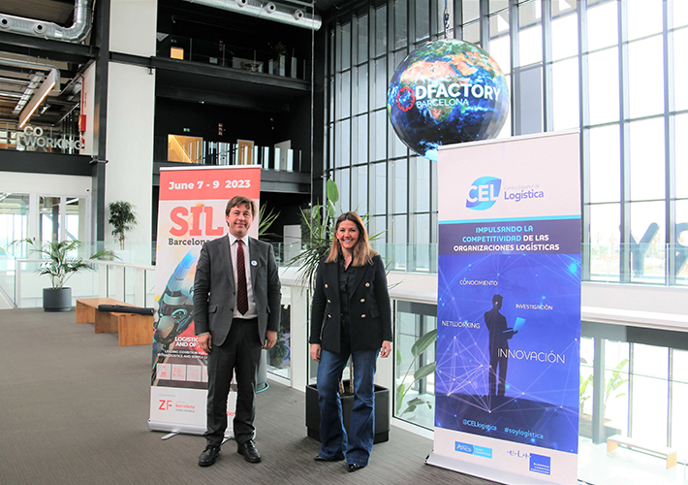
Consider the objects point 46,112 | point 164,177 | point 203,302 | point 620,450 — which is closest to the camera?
point 620,450

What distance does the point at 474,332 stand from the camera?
9.71ft

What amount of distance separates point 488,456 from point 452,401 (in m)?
0.33

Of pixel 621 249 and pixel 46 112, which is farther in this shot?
pixel 46 112

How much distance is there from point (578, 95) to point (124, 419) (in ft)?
35.5

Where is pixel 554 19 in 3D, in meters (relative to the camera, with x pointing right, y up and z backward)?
(4.58, 4.83, -11.95)

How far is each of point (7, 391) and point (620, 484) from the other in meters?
4.77

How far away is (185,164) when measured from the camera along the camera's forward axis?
663 inches

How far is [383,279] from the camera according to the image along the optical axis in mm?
3082

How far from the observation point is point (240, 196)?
3.39 meters

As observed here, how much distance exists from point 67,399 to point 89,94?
14.0m

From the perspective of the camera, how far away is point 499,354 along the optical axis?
287 cm

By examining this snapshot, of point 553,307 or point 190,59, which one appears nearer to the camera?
point 553,307

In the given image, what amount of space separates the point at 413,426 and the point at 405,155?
12.5m

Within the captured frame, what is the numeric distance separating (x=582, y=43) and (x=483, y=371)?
10.6 meters

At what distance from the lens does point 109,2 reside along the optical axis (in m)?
15.4

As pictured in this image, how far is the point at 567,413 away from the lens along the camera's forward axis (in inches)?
105

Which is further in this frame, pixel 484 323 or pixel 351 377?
pixel 351 377

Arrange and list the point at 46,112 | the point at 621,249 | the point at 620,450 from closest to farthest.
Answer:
the point at 620,450, the point at 621,249, the point at 46,112

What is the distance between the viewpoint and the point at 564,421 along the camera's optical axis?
2.66 meters

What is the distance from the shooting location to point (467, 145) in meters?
3.02

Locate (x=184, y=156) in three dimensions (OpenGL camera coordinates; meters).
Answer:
(-5.19, 2.79, -17.91)

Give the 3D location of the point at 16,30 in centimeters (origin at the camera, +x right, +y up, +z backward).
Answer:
(-823, 533, -1385)
